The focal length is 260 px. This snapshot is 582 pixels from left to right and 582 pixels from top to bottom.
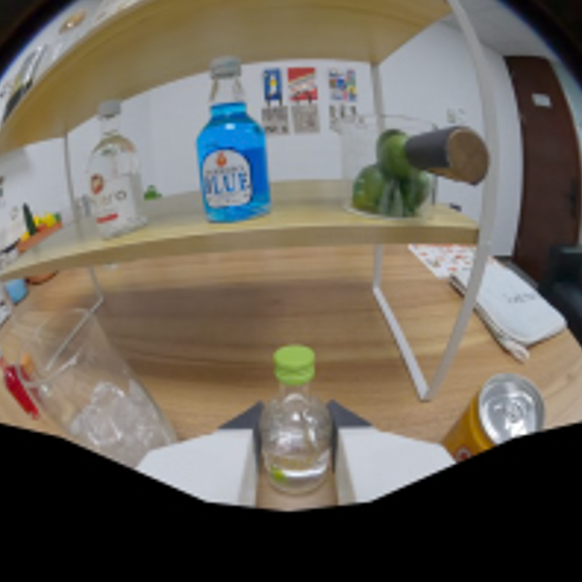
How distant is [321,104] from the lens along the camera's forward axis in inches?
58.17

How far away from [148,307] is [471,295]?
0.407 meters

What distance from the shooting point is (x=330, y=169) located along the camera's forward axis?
1735 mm

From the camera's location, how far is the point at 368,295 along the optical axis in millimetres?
356

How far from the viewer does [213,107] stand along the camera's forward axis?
0.356 feet

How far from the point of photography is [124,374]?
0.107 metres

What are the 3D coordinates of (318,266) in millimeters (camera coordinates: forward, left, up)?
(446, -49, 43)

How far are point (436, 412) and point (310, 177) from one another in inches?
72.87

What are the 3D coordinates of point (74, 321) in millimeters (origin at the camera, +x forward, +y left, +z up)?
(105, 122, -19)

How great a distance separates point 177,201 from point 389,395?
0.277 m

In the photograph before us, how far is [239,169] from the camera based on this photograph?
0.116 m

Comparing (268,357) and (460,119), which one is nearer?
(268,357)

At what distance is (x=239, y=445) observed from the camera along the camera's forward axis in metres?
0.082

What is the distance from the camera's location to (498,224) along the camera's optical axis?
73.97 inches

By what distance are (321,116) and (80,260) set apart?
6.250 ft

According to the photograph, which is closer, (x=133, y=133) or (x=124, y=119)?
(x=124, y=119)

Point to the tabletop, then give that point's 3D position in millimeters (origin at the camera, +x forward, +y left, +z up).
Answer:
(254,336), at (295, 43, -54)

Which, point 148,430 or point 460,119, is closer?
point 148,430
